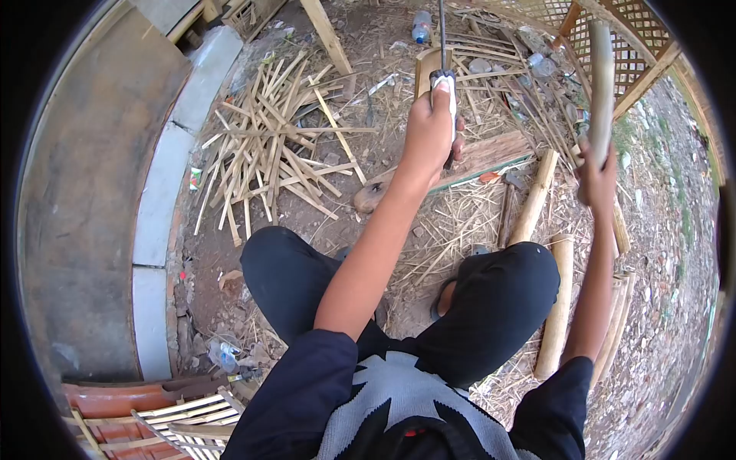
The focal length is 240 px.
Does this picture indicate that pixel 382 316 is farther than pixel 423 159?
Yes

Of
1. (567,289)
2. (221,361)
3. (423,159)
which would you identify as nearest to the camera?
(423,159)

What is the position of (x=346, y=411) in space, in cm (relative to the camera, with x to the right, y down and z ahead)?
(-3.3, 20.6, 22.2)

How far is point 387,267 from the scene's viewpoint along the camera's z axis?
11.06 inches

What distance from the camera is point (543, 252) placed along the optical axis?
0.26 m

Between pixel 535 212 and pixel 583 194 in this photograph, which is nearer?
pixel 583 194

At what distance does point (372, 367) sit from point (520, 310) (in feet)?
0.83

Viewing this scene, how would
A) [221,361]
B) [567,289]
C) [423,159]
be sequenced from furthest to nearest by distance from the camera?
[221,361], [567,289], [423,159]

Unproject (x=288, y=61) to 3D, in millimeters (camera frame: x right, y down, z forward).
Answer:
(-435, -890, 888)

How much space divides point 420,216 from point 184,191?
1049mm

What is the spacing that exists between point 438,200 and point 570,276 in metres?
0.56

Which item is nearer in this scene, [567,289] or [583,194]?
[583,194]

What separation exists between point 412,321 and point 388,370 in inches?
16.12

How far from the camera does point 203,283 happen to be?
2.595ft

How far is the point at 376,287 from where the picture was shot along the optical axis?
0.936ft

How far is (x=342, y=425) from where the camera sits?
0.632ft

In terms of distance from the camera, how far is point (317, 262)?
1.219 ft

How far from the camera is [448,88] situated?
0.748 feet

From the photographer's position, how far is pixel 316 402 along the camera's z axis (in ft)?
0.63

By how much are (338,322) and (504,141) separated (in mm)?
831

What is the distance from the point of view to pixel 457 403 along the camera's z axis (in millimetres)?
248

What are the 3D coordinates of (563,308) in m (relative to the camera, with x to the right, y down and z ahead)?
(0.652, 0.246, 0.588)

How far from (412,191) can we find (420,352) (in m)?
0.36
